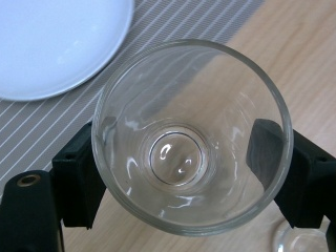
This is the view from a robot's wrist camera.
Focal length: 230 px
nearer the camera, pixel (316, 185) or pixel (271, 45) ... pixel (316, 185)
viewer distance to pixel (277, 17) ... 240 mm
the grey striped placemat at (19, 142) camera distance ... 221 mm
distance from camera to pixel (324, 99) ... 217 mm
